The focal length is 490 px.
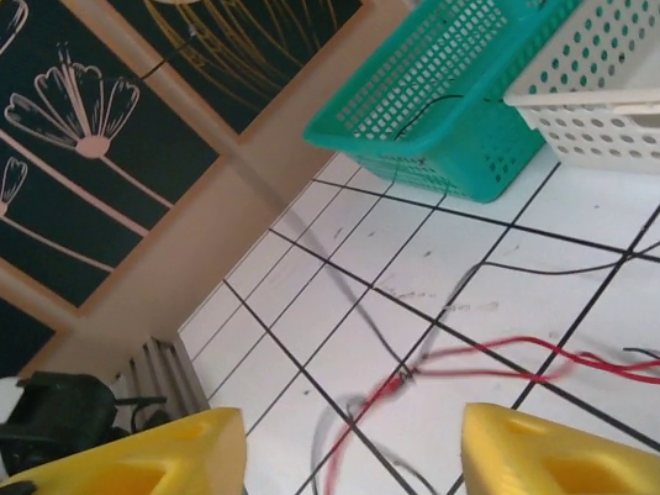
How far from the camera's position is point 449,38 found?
59.5cm

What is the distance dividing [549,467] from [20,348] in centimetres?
78.7

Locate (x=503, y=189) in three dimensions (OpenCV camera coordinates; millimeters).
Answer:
(150, -50, 416)

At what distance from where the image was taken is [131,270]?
2.409 feet

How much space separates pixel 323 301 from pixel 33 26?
1.692ft

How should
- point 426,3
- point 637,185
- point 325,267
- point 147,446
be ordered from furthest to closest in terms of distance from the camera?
point 426,3 > point 325,267 > point 637,185 > point 147,446

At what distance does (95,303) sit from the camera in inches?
28.38

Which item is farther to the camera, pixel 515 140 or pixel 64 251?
pixel 64 251

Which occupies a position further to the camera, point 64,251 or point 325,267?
point 64,251

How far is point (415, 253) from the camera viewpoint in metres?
0.45

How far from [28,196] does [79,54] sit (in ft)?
0.66

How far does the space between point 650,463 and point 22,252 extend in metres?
0.76

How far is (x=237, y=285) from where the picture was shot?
2.204 ft

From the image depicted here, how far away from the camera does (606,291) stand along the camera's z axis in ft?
0.96

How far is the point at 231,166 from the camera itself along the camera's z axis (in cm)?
76.8

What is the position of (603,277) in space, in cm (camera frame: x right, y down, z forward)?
(17.3, 1.9, 30.1)

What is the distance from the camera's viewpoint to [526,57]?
1.185 ft
